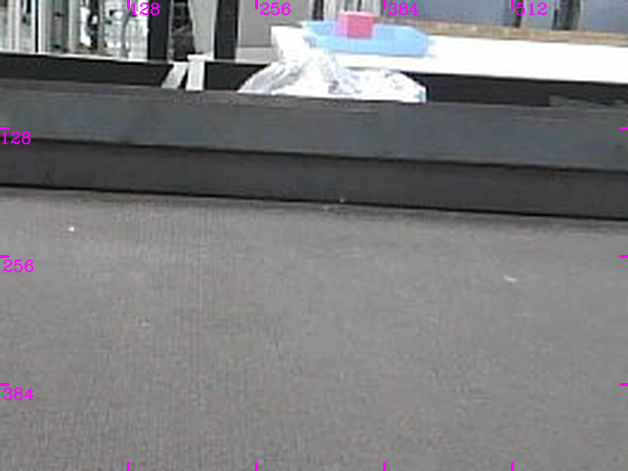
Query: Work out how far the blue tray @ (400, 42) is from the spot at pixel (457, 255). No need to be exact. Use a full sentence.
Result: Taking depth into account, the blue tray @ (400, 42) and the spot at pixel (457, 255) are 136 cm apart.
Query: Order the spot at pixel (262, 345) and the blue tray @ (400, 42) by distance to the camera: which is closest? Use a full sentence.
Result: The spot at pixel (262, 345) and the blue tray @ (400, 42) differ in depth, and the closer of them is the spot at pixel (262, 345).
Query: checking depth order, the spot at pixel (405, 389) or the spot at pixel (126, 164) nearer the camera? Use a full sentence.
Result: In this photo, of the spot at pixel (405, 389) and the spot at pixel (126, 164), the one closer to the camera is the spot at pixel (405, 389).
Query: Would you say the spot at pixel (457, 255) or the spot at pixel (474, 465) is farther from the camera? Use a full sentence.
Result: Comparing the spot at pixel (474, 465) and the spot at pixel (457, 255), the more distant object is the spot at pixel (457, 255).
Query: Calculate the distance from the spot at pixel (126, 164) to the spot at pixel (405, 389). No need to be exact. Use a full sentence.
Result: The spot at pixel (126, 164) and the spot at pixel (405, 389) are 39 cm apart.
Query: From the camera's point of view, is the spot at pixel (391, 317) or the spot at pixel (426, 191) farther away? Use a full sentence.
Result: Between the spot at pixel (426, 191) and the spot at pixel (391, 317), the greater distance from the camera belongs to the spot at pixel (426, 191).
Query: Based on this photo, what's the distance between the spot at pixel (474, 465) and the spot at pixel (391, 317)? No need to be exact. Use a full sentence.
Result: Between the spot at pixel (474, 465) and the spot at pixel (391, 317), the distance is 18 cm.
